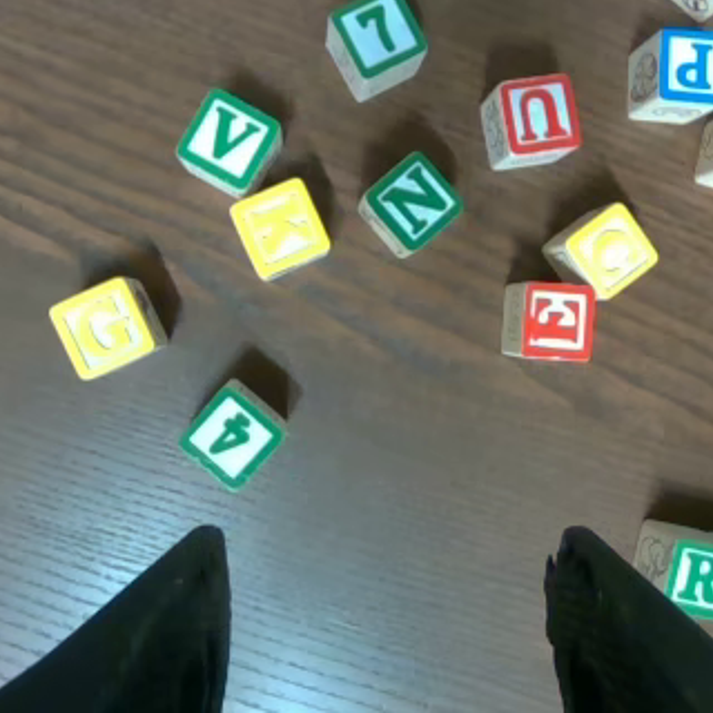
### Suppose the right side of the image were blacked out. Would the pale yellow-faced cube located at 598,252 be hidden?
Yes

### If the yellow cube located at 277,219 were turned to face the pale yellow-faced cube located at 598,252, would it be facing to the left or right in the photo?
Right

